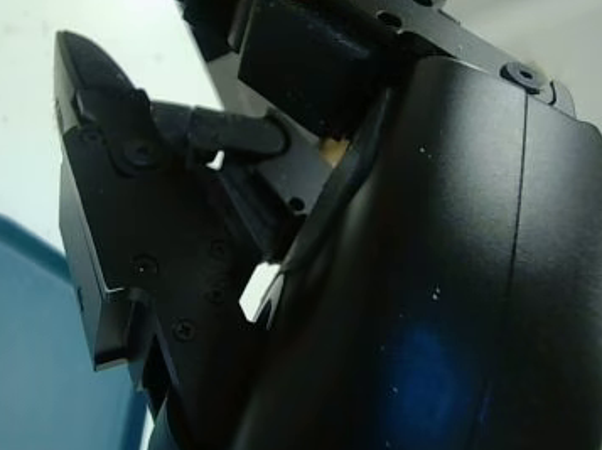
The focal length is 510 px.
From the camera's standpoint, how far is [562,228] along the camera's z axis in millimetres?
63

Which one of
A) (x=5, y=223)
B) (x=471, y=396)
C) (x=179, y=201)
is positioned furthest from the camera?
(x=5, y=223)

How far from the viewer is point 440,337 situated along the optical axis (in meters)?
0.05

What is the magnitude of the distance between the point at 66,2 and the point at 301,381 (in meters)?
0.39

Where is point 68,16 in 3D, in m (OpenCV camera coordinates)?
(-0.175, -0.157, 0.355)

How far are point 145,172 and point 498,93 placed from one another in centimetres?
5.3

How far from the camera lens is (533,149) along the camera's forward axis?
2.66 inches

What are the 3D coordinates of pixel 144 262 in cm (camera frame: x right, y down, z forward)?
(-2.2, 0.5, 7.1)

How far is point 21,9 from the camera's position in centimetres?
31.5

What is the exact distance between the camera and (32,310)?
11.27 inches

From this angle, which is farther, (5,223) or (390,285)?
(5,223)

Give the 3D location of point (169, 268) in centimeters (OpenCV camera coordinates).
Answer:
(-1.9, 0.6, 7.2)

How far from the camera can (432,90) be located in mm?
67

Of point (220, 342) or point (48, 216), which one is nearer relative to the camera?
point (220, 342)

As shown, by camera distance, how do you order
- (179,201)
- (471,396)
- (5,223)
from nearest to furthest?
(471,396)
(179,201)
(5,223)

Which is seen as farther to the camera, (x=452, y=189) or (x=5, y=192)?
(x=5, y=192)

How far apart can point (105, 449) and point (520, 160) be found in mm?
327

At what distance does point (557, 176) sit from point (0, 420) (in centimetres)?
28.9

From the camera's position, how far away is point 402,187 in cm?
5.9

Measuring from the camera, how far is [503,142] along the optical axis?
66mm

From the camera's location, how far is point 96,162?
0.08 metres

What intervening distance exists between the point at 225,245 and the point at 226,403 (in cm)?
2.2

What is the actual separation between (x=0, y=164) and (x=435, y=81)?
0.948 ft
